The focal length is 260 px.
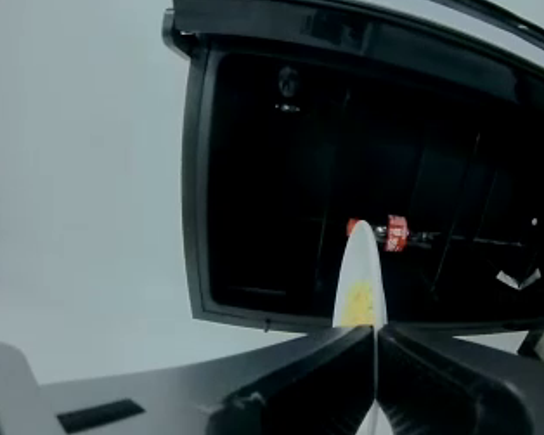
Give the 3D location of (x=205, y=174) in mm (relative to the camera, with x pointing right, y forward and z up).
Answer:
(-74, 302, 46)

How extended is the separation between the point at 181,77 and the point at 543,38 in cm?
82.4

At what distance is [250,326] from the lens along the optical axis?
376 millimetres

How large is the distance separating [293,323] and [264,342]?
48.1 cm

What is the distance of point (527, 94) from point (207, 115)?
0.329 meters

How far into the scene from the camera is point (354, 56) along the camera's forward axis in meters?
0.204

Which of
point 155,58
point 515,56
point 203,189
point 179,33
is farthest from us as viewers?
point 155,58

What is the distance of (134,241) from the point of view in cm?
80.0

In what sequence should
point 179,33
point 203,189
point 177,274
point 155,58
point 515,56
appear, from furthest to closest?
point 177,274 > point 155,58 > point 203,189 > point 179,33 > point 515,56

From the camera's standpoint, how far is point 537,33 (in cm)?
26.6

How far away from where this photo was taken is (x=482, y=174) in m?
0.482

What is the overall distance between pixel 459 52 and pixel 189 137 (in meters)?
0.280

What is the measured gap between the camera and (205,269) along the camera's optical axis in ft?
1.153

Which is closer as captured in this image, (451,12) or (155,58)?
(451,12)

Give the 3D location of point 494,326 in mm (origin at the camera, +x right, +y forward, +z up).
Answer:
(349, 312, -197)

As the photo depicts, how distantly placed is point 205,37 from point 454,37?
0.231m

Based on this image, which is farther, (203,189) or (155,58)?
(155,58)

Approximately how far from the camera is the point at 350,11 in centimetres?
17.0

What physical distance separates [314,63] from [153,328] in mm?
911

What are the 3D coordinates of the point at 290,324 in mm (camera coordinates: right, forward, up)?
(19, 365, -151)

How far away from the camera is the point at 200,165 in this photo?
299 millimetres

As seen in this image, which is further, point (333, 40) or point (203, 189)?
point (203, 189)

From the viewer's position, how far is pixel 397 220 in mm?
374
